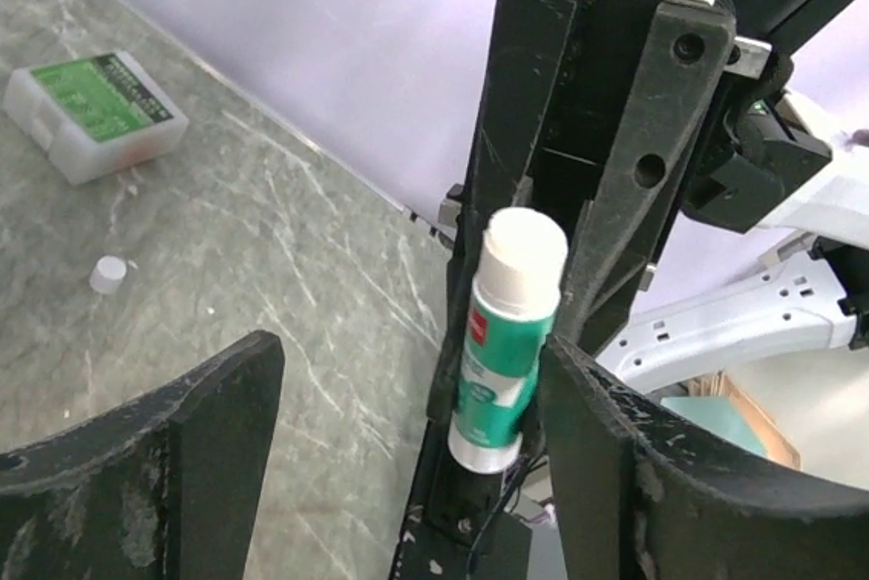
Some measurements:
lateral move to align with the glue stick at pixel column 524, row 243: right by 1 in
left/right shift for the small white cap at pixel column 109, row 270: left by 9 in
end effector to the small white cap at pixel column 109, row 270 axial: 8 in
